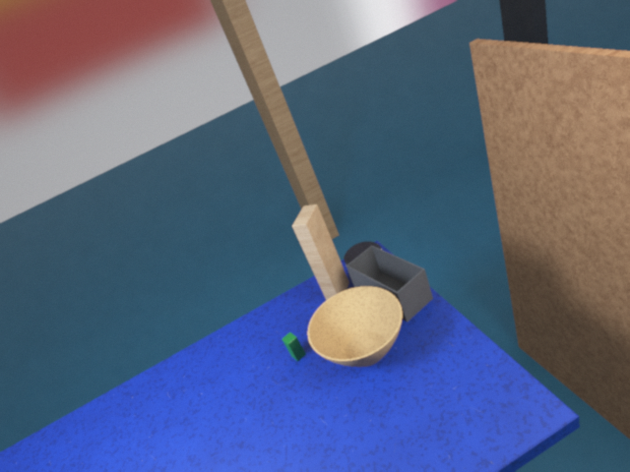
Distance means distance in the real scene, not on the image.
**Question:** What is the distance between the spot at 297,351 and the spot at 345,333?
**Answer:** 93 millimeters.

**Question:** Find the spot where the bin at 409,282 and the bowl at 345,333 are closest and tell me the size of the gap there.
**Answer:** 9 millimeters.

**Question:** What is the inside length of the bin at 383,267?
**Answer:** 139 millimeters.

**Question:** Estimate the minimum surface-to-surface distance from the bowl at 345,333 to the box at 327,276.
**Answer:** 58 millimeters.

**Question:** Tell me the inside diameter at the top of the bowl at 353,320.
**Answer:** 160 millimeters.

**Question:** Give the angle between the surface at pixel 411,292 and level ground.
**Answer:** 90 deg.

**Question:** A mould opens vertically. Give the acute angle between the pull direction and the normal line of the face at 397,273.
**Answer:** 90 deg.

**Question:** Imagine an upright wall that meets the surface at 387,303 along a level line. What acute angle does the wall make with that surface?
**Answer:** 26 deg.

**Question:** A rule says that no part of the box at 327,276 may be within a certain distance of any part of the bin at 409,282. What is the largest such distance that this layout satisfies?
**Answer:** 25 millimeters.

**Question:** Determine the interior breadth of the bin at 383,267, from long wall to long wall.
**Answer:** 67 millimeters.

